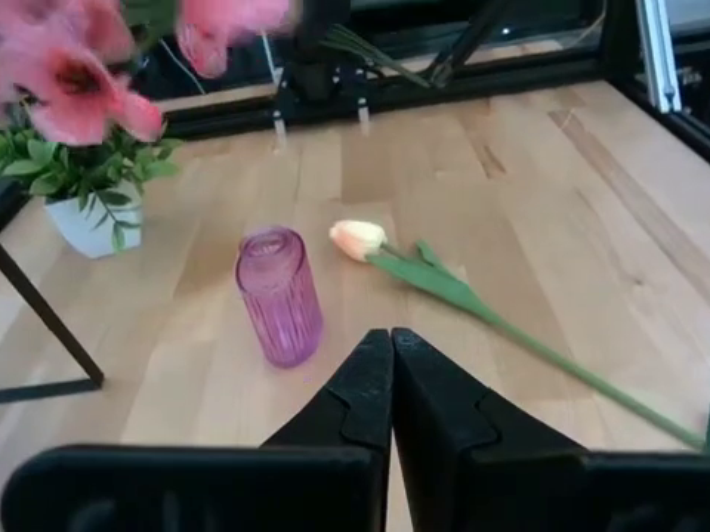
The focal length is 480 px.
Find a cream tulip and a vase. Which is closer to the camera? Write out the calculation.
Cream tulip: at (358, 235), depth ≈ 39.2 cm
Vase: at (280, 296), depth ≈ 28.6 cm
Compare the depths: 28.6 < 39.2
Closer: vase
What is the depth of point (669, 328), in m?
0.298
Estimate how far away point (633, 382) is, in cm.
27.4
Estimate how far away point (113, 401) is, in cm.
32.3
